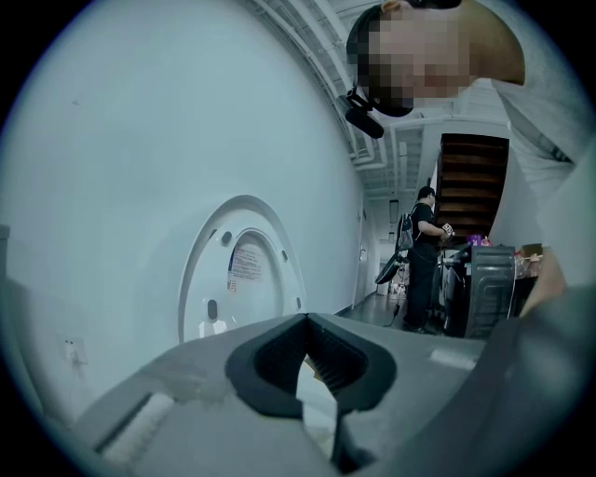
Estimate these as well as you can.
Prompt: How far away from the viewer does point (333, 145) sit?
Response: Approx. 1313 millimeters.

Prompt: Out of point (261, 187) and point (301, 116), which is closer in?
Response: Point (261, 187).

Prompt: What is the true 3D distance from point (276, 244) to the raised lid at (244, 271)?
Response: Approx. 144 millimeters.

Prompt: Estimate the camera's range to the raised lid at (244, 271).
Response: Approx. 410 millimeters.

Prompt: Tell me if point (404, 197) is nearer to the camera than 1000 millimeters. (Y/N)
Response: N.

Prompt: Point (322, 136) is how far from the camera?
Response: Approx. 1088 millimeters.

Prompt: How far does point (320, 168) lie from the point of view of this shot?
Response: Approx. 1046 millimeters.

